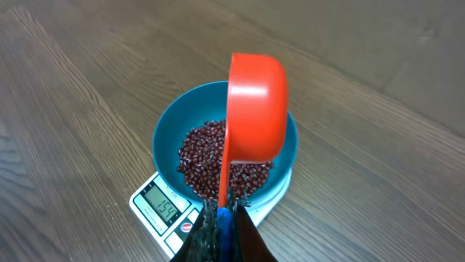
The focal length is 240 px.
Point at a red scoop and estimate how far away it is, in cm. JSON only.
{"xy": [254, 109], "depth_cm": 10.9}
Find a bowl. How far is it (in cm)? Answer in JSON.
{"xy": [163, 142], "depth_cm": 29.2}
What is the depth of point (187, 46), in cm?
52.9
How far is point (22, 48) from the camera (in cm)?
55.5
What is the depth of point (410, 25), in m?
0.34
